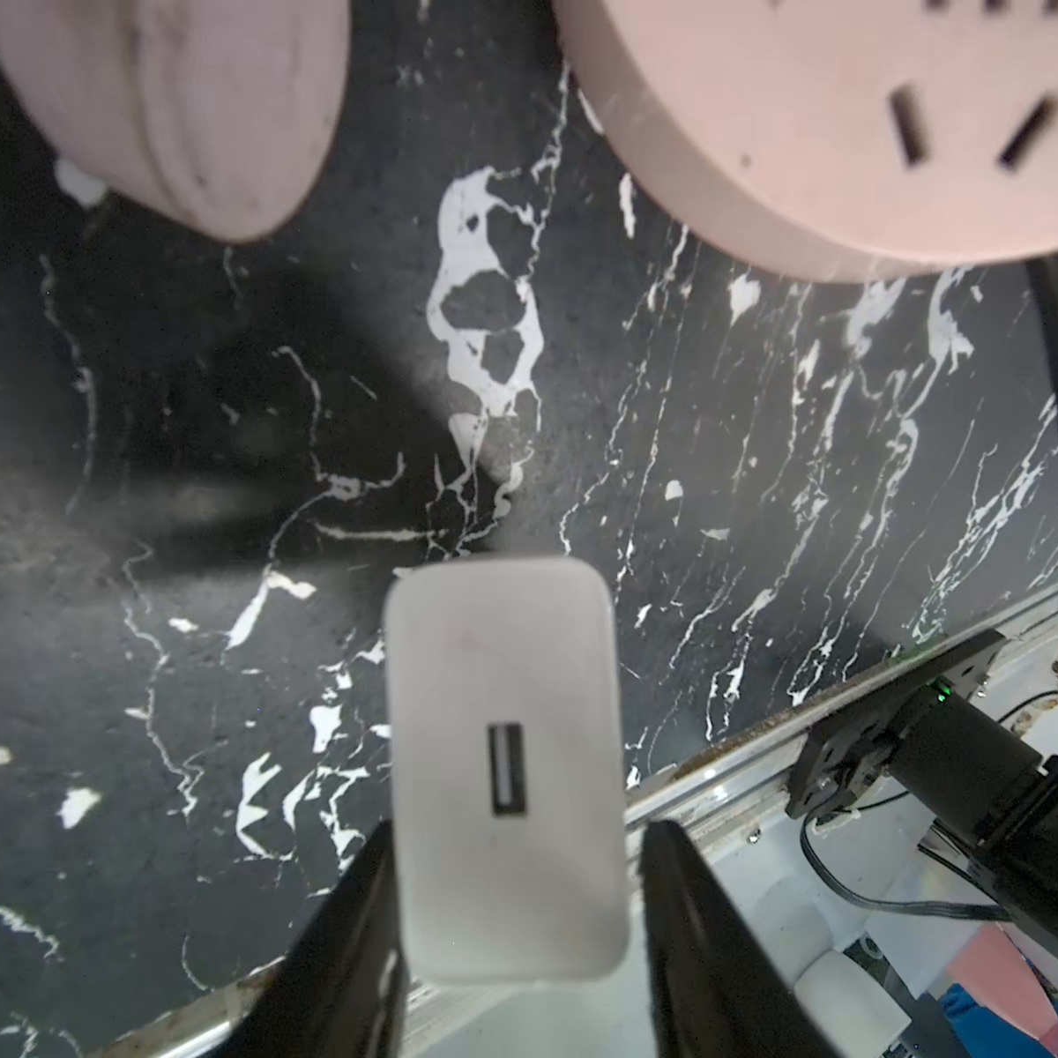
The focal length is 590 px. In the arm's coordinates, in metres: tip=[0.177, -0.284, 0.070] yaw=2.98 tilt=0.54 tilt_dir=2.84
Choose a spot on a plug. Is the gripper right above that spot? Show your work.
Plug: pixel (504, 734)
Where the gripper would land: (535, 852)
Offset right in the picture: about -0.004 m
Offset up in the picture: about 0.027 m
Picture right, in the arm's axes = (cos(yaw), sin(yaw)) = (cos(2.98), sin(2.98)) = (-0.987, 0.161)
Picture up, in the arm's axes = (-sin(yaw), cos(yaw)) = (-0.161, -0.987)
Move = offset right * picture right + offset up * picture up = -0.004 * (-0.987, 0.161) + 0.027 * (-0.161, -0.987) = (0.000, -0.027) m
Goal = tip + move = (0.177, -0.284) + (0.000, -0.027) = (0.177, -0.311) m
Distance to move = sqrt(0.000^2 + (-0.027)^2) = 0.027 m
Lined up (within 0.02 m)? 0.027 >= 0.02, so no
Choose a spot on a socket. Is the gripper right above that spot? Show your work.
Socket: pixel (890, 137)
Where the gripper would land: (535, 852)
Offset right in the picture: about 0.041 m
Offset up in the picture: about 0.093 m
Picture right, in the arm's axes = (cos(yaw), sin(yaw)) = (cos(2.98), sin(2.98)) = (-0.987, 0.161)
Picture up, in the arm's axes = (-sin(yaw), cos(yaw)) = (-0.161, -0.987)
Move = offset right * picture right + offset up * picture up = 0.041 * (-0.987, 0.161) + 0.093 * (-0.161, -0.987) = (-0.055, -0.085) m
Goal = tip + move = (0.177, -0.284) + (-0.055, -0.085) = (0.122, -0.369) m
Distance to move = sqrt((-0.055)^2 + (-0.085)^2) = 0.101 m
Lined up (within 0.02 m)? 0.101 >= 0.02, so no
